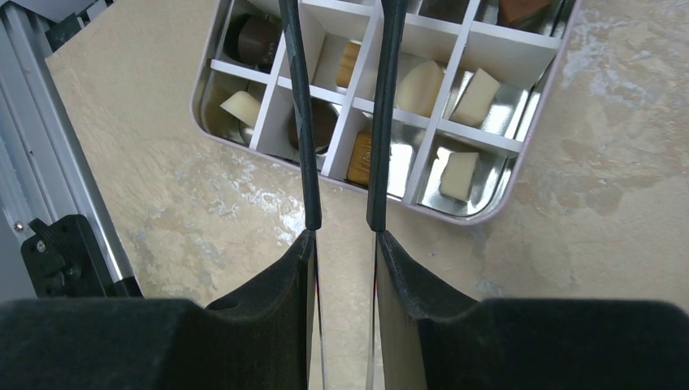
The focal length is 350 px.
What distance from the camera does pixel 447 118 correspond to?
0.646 feet

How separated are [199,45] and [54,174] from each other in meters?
0.175

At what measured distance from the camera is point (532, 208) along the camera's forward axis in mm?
211

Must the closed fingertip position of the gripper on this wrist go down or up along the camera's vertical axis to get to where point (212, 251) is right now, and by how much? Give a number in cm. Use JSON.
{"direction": "down", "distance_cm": 2.3}

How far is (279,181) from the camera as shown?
0.253m

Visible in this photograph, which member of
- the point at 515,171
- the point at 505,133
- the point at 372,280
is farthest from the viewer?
the point at 372,280

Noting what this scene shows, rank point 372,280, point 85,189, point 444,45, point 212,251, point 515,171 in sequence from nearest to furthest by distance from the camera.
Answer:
1. point 515,171
2. point 444,45
3. point 372,280
4. point 212,251
5. point 85,189

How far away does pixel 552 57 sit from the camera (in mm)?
167

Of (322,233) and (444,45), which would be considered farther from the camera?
(322,233)

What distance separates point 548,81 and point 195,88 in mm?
185

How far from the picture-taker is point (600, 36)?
0.652ft

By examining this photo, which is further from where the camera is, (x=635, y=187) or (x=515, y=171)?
(x=635, y=187)

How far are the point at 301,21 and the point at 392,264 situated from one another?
0.156 meters

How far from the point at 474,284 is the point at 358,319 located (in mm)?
80

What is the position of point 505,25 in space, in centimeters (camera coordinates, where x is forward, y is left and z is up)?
(18.0, -7.9, 9.0)

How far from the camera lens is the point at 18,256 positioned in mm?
310

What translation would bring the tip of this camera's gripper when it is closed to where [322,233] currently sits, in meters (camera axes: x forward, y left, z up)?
(0.096, 0.019, -0.007)

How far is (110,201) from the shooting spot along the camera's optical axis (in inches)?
11.54

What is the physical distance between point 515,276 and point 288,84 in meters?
0.175

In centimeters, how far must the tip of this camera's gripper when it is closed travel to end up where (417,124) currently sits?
6.9

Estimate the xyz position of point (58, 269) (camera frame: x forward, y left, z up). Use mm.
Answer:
(291, 244, -57)

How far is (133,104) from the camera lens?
28.4cm

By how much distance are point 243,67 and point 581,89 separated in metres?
0.195

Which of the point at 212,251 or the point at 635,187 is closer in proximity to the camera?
the point at 635,187

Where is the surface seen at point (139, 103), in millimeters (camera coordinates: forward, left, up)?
(283, 171, 79)

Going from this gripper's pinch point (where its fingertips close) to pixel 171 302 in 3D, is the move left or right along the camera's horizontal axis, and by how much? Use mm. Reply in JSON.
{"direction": "left", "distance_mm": 16}

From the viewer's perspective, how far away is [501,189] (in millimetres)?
203
